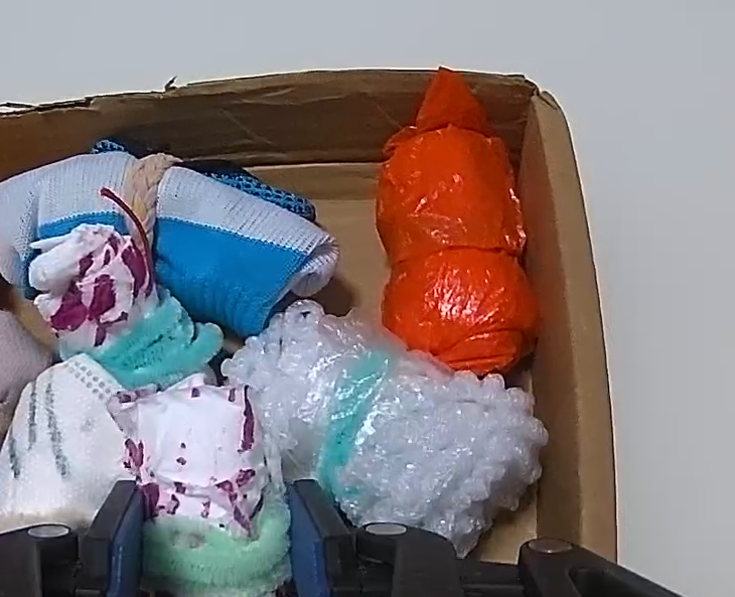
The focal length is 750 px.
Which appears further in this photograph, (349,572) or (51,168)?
(51,168)

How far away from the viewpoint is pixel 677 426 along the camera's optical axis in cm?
16.6

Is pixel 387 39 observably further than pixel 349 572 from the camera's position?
Yes

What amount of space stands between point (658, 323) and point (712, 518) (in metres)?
0.051

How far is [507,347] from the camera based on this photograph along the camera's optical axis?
0.482ft

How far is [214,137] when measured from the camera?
0.178m

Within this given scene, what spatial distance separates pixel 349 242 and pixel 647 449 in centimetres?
8.8

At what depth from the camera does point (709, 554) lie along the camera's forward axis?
15.0 centimetres

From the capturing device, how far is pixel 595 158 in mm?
208

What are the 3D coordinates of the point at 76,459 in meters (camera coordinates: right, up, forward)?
(-0.048, -0.027, 0.115)

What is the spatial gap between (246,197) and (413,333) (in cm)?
4.6

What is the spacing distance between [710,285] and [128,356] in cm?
14.4

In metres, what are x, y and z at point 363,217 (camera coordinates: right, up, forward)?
(-0.001, 0.020, 0.186)

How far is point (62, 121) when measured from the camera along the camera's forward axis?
170mm

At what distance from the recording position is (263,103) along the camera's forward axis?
0.168 m

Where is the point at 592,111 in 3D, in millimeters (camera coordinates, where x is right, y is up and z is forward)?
(70, 57, 216)

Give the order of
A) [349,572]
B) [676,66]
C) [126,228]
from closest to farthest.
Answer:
[349,572]
[126,228]
[676,66]

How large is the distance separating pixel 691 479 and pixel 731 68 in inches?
5.16

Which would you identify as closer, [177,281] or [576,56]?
[177,281]

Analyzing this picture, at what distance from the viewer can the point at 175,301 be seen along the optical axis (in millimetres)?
149

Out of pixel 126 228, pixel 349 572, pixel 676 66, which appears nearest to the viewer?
pixel 349 572

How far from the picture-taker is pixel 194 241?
0.495 ft

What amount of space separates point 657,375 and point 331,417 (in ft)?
0.295
